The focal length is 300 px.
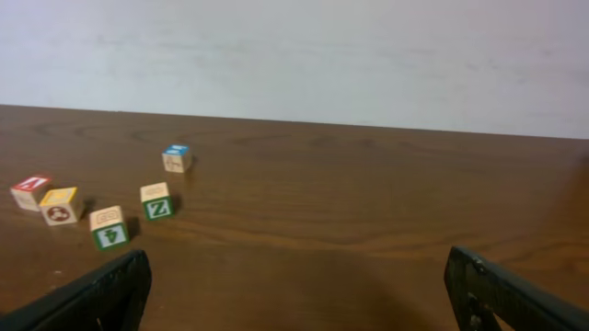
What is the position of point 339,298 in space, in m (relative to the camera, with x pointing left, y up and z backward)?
(-0.044, -0.123, -0.273)

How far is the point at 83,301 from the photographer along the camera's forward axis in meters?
0.066

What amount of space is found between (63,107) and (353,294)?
27.39 inches

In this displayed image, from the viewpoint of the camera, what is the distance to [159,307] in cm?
25.9

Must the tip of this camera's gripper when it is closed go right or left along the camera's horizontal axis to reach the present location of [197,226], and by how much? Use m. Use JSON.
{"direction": "left", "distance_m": 0.109}

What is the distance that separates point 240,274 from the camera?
0.292 meters

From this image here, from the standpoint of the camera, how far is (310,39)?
1.736 ft

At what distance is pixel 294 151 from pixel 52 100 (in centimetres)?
53.8

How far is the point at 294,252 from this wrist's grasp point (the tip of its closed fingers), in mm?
232

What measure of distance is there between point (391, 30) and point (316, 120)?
0.210 meters

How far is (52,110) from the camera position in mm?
618

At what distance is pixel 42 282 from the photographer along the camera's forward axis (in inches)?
10.81

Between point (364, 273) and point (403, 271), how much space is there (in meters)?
0.040

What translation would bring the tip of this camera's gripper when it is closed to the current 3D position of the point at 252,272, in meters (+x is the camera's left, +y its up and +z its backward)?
(0.038, -0.072, -0.200)

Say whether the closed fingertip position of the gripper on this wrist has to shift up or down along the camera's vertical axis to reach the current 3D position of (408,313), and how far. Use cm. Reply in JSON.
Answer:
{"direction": "down", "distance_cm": 9.8}

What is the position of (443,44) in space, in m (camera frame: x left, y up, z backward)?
(-0.264, 0.209, -0.518)

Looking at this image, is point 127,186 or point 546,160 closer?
point 127,186

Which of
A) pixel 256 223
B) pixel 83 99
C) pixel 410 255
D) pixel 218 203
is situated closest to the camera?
pixel 410 255

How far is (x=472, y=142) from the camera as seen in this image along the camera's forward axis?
56.5cm

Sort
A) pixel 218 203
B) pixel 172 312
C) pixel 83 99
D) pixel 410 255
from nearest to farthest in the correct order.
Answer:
pixel 172 312
pixel 410 255
pixel 218 203
pixel 83 99

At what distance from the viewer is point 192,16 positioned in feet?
1.717

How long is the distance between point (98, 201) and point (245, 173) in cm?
19.3

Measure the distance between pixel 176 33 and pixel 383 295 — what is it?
21.05 inches

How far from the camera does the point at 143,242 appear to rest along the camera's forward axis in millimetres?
322

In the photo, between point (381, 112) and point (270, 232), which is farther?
point (381, 112)

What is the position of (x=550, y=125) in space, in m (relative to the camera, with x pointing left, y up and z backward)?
(-0.507, 0.076, -0.578)

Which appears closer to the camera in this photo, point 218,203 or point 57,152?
point 218,203
